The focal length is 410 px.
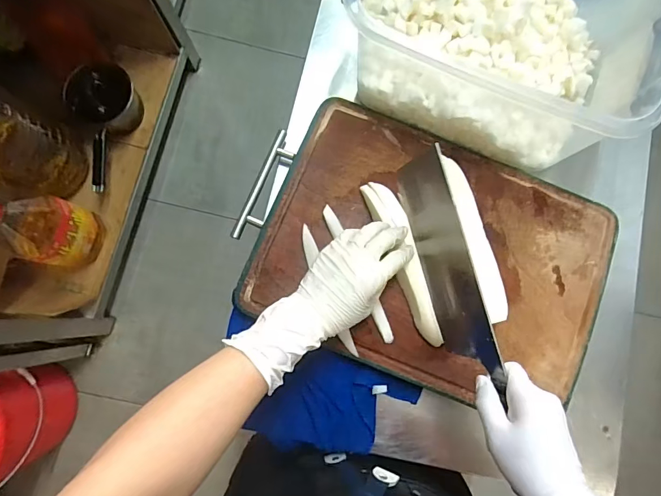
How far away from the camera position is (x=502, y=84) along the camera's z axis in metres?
0.436

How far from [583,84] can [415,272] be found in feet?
1.063

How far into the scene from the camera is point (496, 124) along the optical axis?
0.459 metres

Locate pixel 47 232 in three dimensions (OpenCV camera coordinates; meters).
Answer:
(-0.661, -0.035, 1.015)

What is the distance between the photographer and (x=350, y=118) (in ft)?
1.711

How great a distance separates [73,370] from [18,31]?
36.75 inches

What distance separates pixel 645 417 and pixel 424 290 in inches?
51.58

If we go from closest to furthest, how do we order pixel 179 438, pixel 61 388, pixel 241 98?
1. pixel 179 438
2. pixel 61 388
3. pixel 241 98

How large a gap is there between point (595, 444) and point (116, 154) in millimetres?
1283

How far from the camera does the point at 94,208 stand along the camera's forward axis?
1.182m

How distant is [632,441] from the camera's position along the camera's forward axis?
1.241 m

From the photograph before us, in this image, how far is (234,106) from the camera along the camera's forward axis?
1375 millimetres

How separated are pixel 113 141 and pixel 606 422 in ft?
4.208

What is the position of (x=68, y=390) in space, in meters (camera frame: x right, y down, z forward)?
(-0.713, 0.391, 1.175)

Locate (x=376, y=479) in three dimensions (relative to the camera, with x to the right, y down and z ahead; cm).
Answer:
(4.8, 23.4, 40.9)

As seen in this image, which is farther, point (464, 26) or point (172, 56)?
point (172, 56)

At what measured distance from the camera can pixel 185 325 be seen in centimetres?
127.3

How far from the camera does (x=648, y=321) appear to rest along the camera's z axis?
4.170 feet

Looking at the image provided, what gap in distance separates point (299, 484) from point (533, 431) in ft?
0.822

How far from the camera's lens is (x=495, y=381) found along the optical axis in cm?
35.7

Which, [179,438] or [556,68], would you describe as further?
[556,68]

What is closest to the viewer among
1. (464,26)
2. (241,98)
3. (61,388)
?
(464,26)
